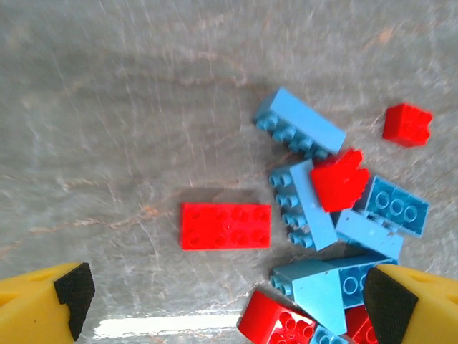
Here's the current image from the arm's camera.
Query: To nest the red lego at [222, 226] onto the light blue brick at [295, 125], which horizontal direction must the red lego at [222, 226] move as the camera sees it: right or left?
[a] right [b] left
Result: a
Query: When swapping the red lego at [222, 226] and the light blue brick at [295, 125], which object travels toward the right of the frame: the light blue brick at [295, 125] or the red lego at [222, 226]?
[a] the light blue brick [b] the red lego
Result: b
